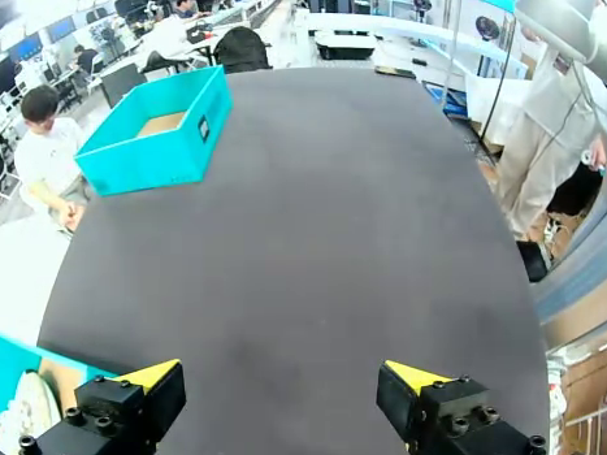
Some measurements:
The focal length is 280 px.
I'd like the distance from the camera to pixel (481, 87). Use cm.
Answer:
161.2 cm
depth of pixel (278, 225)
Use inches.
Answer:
18.5 in
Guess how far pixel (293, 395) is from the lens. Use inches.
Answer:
11.9 in
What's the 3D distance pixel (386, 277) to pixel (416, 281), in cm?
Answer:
4.9 cm
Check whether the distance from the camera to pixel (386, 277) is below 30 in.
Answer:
Yep
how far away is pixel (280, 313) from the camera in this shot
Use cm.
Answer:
37.4 cm
